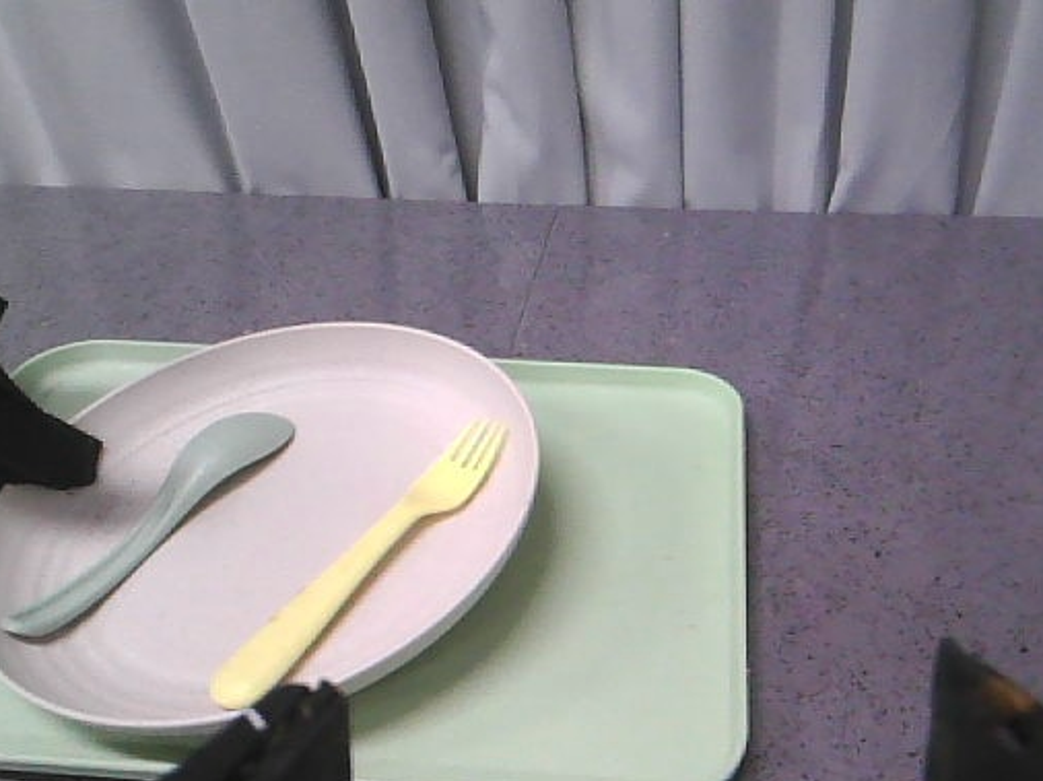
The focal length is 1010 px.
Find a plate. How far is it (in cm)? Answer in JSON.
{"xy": [378, 396], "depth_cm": 50.4}
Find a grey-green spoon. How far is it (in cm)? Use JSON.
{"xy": [240, 442], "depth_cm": 47.6}
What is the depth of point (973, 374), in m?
0.552
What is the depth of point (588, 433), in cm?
50.6
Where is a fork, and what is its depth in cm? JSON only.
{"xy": [456, 474], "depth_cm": 46.9}
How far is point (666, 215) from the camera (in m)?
0.723
